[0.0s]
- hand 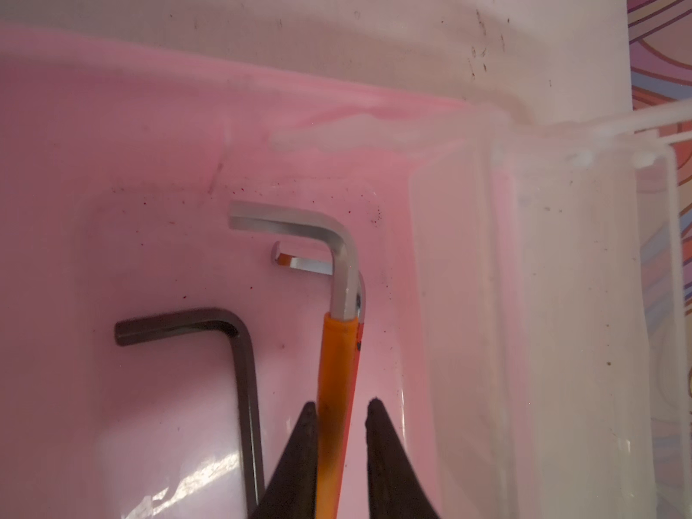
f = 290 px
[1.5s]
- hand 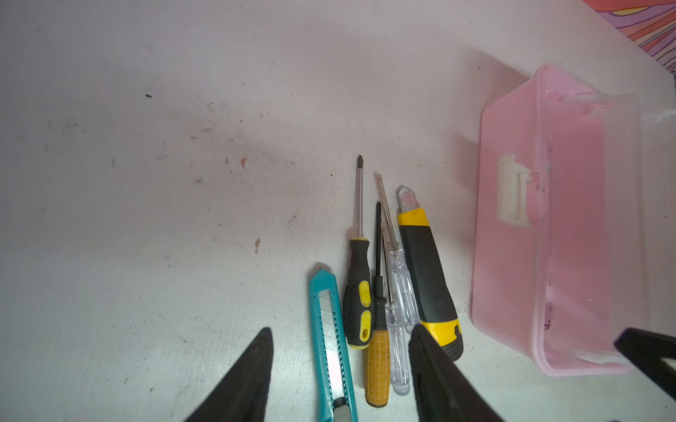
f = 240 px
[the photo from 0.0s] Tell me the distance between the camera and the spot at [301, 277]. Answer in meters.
It's 0.140 m away.

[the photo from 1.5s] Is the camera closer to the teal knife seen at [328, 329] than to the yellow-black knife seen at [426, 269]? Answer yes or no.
Yes

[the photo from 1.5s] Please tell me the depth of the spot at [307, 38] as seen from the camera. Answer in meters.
Roughly 0.224 m from the viewpoint.

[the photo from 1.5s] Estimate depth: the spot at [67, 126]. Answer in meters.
Somewhere near 0.158 m.

